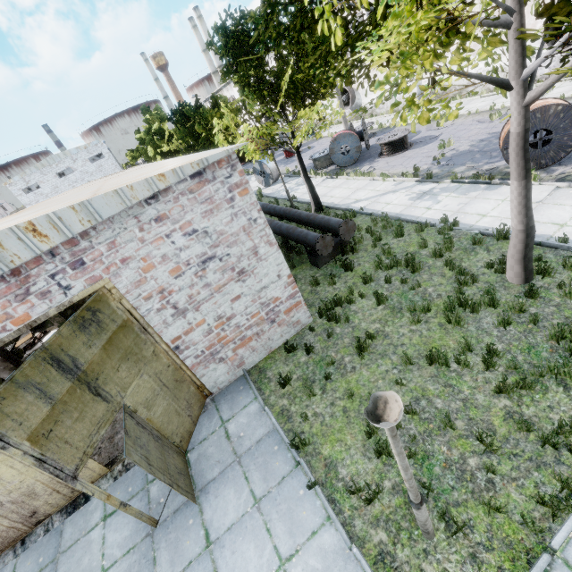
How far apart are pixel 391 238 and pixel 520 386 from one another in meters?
6.38

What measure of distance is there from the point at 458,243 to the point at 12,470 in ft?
40.2

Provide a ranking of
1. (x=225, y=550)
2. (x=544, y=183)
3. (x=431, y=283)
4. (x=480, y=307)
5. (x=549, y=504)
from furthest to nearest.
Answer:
1. (x=544, y=183)
2. (x=431, y=283)
3. (x=480, y=307)
4. (x=225, y=550)
5. (x=549, y=504)

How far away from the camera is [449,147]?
49.0ft

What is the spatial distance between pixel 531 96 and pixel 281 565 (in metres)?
8.46

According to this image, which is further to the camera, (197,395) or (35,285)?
(197,395)

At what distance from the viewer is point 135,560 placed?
524 centimetres

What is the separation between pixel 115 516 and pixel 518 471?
24.9 ft

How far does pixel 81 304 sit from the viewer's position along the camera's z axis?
16719mm

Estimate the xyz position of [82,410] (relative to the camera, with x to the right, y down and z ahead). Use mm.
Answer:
(-3335, 2045, 4691)

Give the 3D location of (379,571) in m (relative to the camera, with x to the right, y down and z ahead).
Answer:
(1.29, 3.94, 3.95)

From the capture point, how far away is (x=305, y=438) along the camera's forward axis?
580 centimetres

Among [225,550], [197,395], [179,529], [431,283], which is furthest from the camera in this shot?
[431,283]

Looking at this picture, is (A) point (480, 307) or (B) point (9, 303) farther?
(A) point (480, 307)

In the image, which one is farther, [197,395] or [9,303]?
[197,395]

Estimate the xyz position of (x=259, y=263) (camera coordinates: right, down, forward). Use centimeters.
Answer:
(-65, -56, 700)

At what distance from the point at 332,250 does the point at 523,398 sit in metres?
6.94

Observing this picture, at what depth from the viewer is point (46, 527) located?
6.43m

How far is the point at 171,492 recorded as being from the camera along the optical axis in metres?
5.99

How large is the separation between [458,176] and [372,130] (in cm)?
1530

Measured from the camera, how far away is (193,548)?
5.04m

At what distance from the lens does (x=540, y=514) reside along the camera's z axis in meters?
3.79

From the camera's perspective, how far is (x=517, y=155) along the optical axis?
17.2ft
